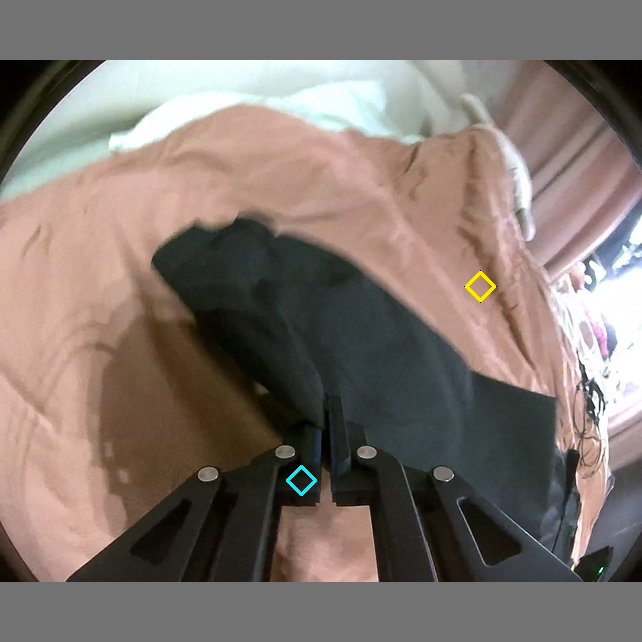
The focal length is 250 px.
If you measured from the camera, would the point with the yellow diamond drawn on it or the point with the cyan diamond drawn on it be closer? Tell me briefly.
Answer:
The point with the cyan diamond drawn on it, it seems.
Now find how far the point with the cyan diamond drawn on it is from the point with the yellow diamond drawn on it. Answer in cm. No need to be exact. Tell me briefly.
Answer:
About 45 centimetres, straight-line.
